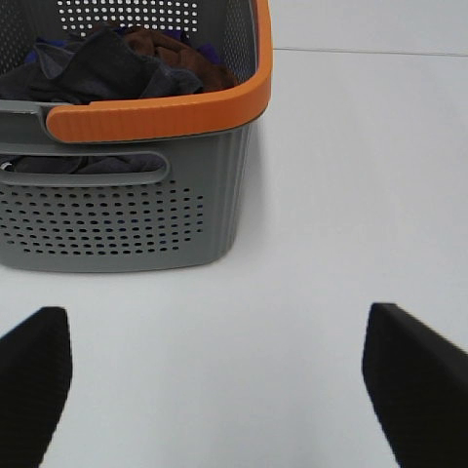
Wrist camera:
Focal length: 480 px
In photo terms, if a rope tied to the grey basket at (102, 219) is pulled rightwards, does the grey basket at (102, 219) move toward the centre or away from the centre?

Toward the centre

If the camera swivels sideways, in which direction, right or left, is the towel at (97, 66) lost before it is ever centred?

Right

